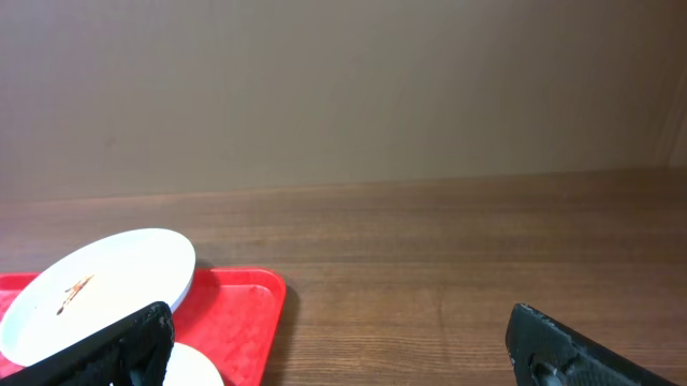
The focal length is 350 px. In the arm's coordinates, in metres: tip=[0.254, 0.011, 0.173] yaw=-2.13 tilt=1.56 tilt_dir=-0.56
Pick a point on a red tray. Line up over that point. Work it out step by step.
Red tray: at (228, 312)
Spot straight below the gripper: below the image
Error right in the image ~ -0.132 m
Error up in the image ~ 0.196 m
Image right, in the arm's axes = (cos(yaw), sin(yaw)) = (cos(-2.13), sin(-2.13)) = (-0.531, -0.848)
Image up, in the arm's axes = (-sin(yaw), cos(yaw)) = (0.848, -0.531)
Move = error right * image right + error up * image up = -0.132 * (-0.531, -0.848) + 0.196 * (0.848, -0.531) = (0.236, 0.008) m
Target = tip + move = (0.254, 0.011) + (0.236, 0.008) = (0.490, 0.019) m
Length of the move = sqrt(0.236**2 + 0.008**2) = 0.236 m
Lined up to begin with (within 0.02 m)? 0.236 >= 0.02, so no
